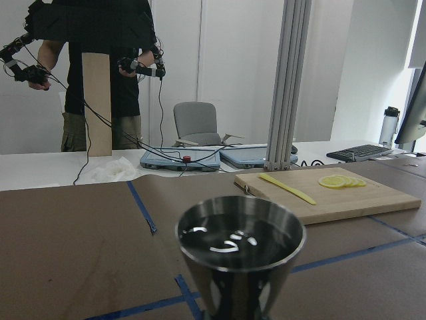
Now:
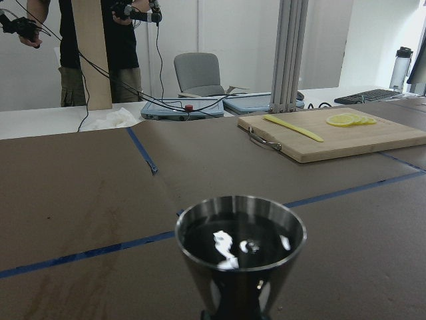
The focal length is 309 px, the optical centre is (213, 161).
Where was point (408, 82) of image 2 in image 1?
[396, 141]
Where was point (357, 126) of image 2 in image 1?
[348, 188]
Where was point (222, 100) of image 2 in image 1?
[219, 151]
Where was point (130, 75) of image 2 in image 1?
[131, 122]
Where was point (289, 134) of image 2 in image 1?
[283, 195]
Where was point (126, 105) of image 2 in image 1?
[125, 152]
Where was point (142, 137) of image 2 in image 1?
[142, 192]
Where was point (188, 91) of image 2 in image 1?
[185, 137]
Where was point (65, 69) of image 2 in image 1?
[69, 115]
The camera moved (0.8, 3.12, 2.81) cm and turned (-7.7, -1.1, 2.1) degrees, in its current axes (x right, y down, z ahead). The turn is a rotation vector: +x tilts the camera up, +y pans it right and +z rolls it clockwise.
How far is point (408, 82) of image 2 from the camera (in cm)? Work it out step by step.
Match in image 1: (396, 141)
Lens distortion: small
With the camera's turn undone = (396, 141) rotated by (7.7, 1.1, -2.1) degrees = (406, 91)
Disparity in y = 91 - 82 = 9 px, too small to triangulate
Depth: about 111.2 cm
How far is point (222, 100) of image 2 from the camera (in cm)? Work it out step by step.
Match in image 1: (219, 151)
Lens distortion: small
With the camera's turn undone = (219, 151) rotated by (7.7, 1.1, -2.1) degrees = (224, 109)
Disparity in y = 109 - 100 = 9 px, too small to triangulate
Depth: about 127.4 cm
